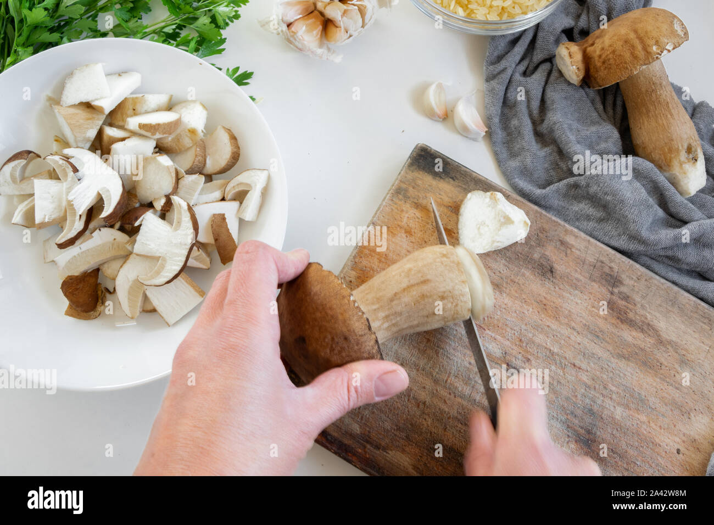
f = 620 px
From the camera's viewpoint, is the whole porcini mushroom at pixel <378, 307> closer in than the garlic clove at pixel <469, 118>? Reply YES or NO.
YES.
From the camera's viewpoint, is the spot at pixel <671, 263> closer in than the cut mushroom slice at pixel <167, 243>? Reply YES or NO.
NO.
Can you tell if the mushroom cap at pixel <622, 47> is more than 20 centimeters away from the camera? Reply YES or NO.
YES.
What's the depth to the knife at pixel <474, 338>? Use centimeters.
About 36.7 centimeters.
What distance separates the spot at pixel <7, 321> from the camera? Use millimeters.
About 361 millimeters.
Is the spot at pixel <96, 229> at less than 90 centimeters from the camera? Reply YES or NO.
YES.
